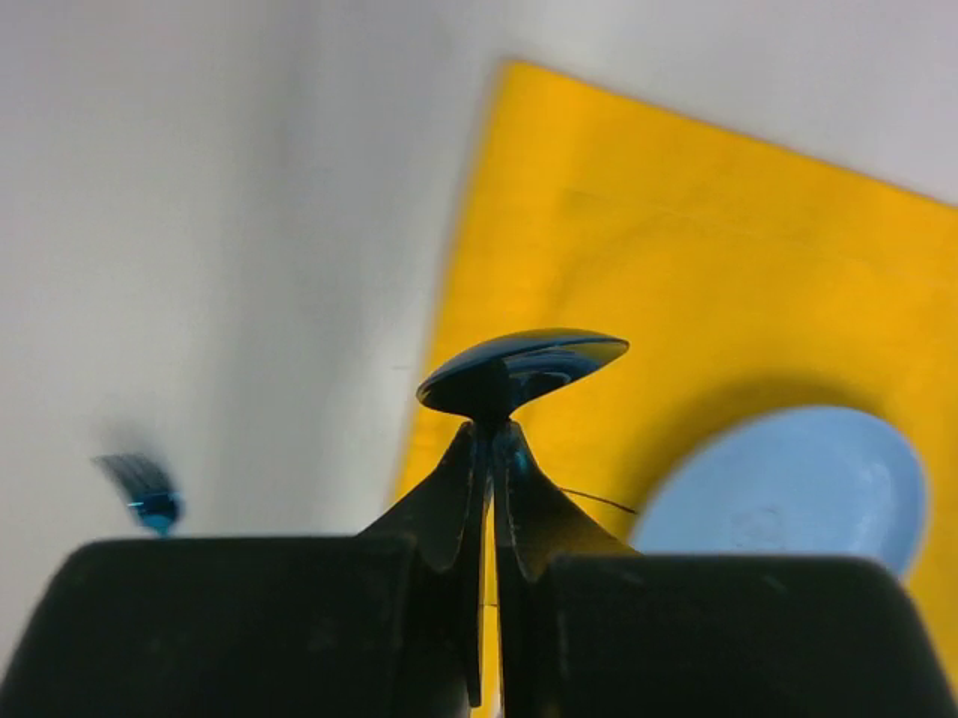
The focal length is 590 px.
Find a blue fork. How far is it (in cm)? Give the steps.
Pixel: (154, 501)
Edge pixels: (120, 453), (172, 524)
Size in the image = √((172 − 120)² + (524 − 453)²) = 88 px
Physical size ≈ 4.5 cm
Depth = focal length × physical size ÷ size in the image = 590 × 4.5 ÷ 88 = 30.2 cm
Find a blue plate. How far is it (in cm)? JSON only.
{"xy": [813, 479], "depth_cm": 36.7}
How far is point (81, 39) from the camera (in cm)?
22.5
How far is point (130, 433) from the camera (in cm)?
28.1
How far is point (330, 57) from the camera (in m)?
0.243
